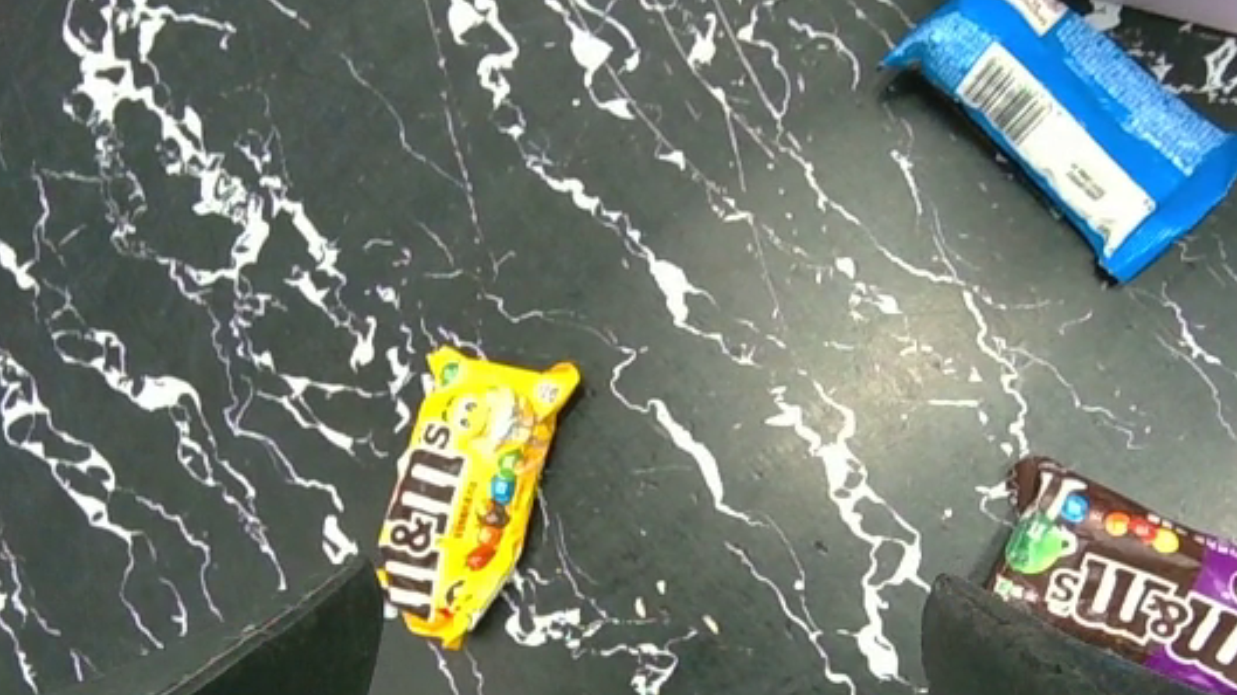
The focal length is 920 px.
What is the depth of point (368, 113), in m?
0.403
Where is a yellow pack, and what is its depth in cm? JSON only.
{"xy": [452, 537], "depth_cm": 35.9}
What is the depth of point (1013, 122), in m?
0.321
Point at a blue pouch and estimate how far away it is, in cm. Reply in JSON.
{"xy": [1132, 164], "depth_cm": 31.6}
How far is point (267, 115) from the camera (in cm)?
41.4
